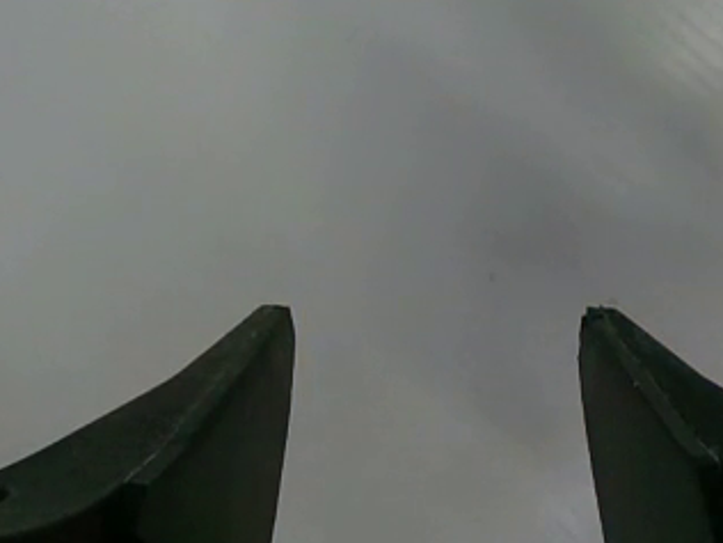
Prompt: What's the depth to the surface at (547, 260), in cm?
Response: Around 28.9 centimeters

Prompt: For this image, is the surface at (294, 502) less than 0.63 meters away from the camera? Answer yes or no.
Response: Yes

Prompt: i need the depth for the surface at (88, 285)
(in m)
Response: Around 0.361 meters

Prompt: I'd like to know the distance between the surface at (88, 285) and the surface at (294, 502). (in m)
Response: Around 0.115 meters

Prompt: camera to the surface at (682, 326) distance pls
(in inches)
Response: Around 10.9 inches

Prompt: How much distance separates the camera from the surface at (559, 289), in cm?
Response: Around 29.0 centimeters

